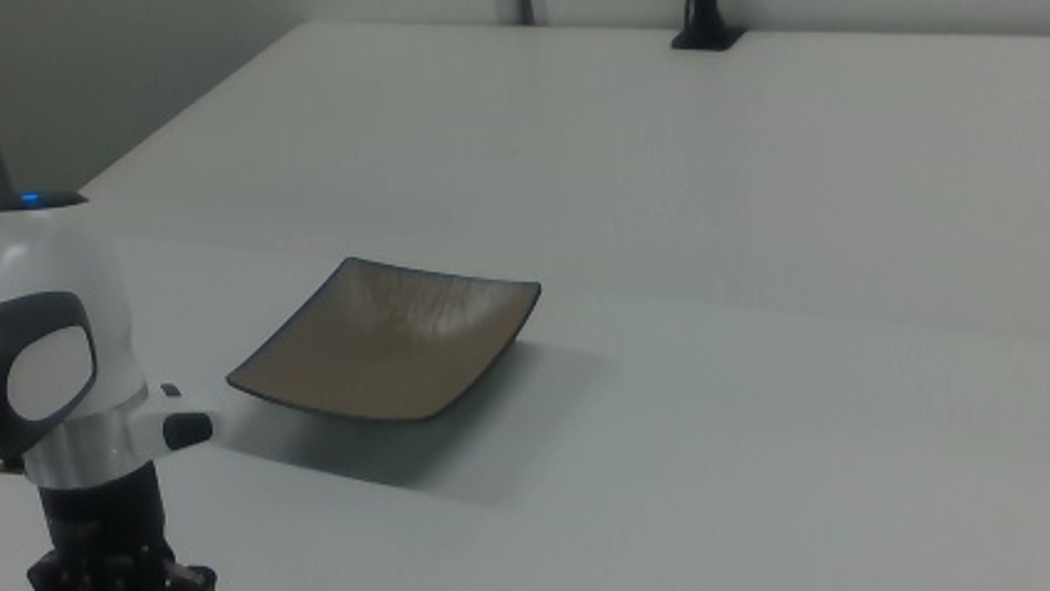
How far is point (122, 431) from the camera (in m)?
0.924
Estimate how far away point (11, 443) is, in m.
0.832
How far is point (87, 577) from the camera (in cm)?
98.2
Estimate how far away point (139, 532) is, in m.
0.956
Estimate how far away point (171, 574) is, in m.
0.971
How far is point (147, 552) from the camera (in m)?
0.965
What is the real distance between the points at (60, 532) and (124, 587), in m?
0.057
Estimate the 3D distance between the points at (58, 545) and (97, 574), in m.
0.044
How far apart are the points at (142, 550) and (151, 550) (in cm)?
0.6
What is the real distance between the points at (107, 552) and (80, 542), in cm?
1.8
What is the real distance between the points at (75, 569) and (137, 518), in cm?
7.6
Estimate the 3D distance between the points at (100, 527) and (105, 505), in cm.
1.5
